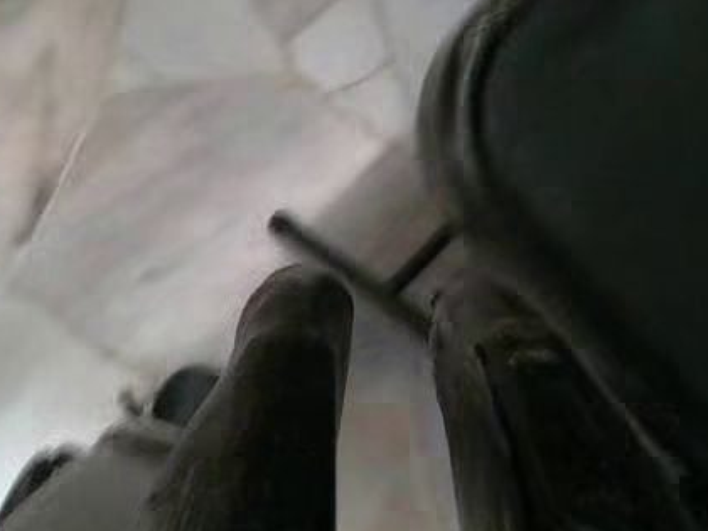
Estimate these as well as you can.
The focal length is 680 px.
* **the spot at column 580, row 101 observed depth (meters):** 0.262
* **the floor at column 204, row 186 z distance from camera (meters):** 0.644
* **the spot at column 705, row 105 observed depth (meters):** 0.270
